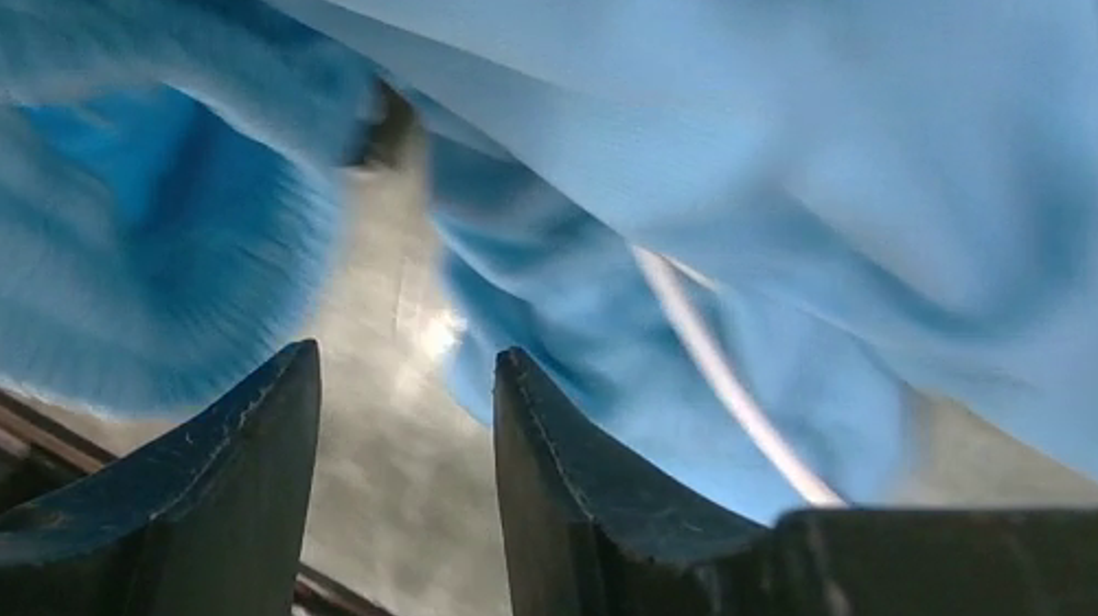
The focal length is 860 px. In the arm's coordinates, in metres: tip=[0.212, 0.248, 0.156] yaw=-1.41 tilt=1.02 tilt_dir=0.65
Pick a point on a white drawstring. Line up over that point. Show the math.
White drawstring: at (667, 281)
Where the gripper would land: (680, 316)
Offset right in the image ≈ -0.002 m
Offset up in the image ≈ 0.011 m
Image right, in the arm's axes = (cos(yaw), sin(yaw)) = (cos(-1.41), sin(-1.41)) = (0.160, -0.987)
Image up, in the arm's axes = (-sin(yaw), cos(yaw)) = (0.987, 0.160)
Move = offset right × image right + offset up × image up = -0.002 × (0.160, -0.987) + 0.011 × (0.987, 0.160) = (0.011, 0.004) m
Target = tip + move = (0.212, 0.248) + (0.011, 0.004) = (0.223, 0.252) m
Length of the move = √(0.011² + 0.004²) = 0.012 m
Lined up already (within 0.02 m)? 0.012 < 0.02, so yes
